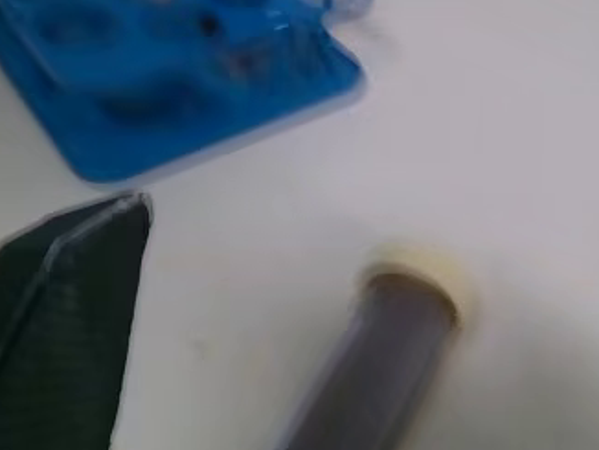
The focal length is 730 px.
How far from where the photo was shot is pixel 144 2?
0.876 ft

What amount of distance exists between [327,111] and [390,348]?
0.132m

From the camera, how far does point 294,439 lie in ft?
0.577

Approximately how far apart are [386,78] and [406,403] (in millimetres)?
168

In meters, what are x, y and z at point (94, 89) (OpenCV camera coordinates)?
(-0.066, -0.044, 0.235)

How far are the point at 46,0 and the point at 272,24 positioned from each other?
8.3 centimetres

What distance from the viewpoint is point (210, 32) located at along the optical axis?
261 millimetres

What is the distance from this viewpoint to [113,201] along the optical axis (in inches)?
3.52

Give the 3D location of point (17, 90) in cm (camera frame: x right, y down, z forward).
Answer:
(-11.4, -5.5, 29.5)

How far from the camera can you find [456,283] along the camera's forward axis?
216mm

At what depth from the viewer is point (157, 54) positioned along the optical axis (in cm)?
24.9

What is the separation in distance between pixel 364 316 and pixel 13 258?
0.454 feet

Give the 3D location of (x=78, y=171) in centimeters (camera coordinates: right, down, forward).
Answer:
(-7.9, -1.9, 26.1)

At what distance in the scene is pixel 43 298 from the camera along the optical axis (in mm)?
70

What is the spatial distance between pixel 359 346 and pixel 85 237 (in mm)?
124

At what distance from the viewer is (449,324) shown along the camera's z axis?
0.204 m

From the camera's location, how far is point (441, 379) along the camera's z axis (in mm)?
208
